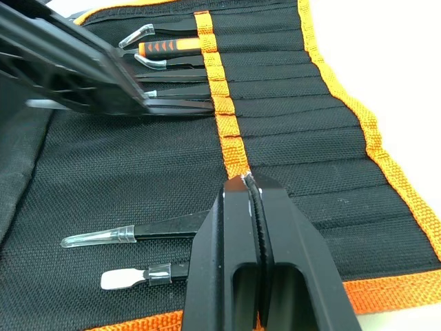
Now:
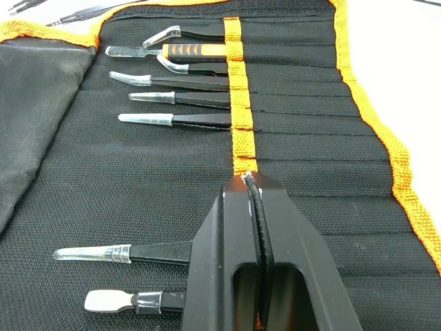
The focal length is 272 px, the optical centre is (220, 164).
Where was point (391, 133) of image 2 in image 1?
[359, 102]
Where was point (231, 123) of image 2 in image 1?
[215, 108]
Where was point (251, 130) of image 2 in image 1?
[234, 115]
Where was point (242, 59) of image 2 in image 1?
[216, 50]
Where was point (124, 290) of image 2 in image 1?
[134, 267]
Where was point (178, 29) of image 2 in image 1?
[152, 28]
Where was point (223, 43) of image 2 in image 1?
[196, 36]
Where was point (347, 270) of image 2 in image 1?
[334, 222]
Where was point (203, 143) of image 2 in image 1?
[190, 129]
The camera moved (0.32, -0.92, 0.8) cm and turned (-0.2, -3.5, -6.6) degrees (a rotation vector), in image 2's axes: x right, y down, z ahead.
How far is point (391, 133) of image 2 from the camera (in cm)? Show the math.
Match in image 1: (359, 102)
Lens distortion: small
Corrected for the turn = (359, 102) rotated by (0.2, 3.5, 6.6) degrees = (387, 117)
Parallax in y = 117 − 133 = -16 px
Pixels from centre = 117 − 164 = -47 px
Depth = (focal length × move down − pixels from centre × move ahead) / parallax = (272 × (-0.92) − (-47) × 0.8) / (-16) = (-250.24 − (-37.6)) / (-16) = -212.64 / (-16) = 13.3 cm
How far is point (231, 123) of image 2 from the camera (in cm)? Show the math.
Match in image 1: (215, 108)
Lens distortion: small
Corrected for the turn = (215, 108) rotated by (0.2, 3.5, 6.6) degrees = (238, 108)
Parallax in y = 108 − 123 = -15 px
Pixels from centre = 108 − 164 = -56 px
Depth = (focal length × move down − pixels from centre × move ahead) / parallax = (272 × (-0.92) − (-56) × 0.8) / (-15) = (-250.24 − (-44.8)) / (-15) = -205.44 / (-15) = 13.7 cm
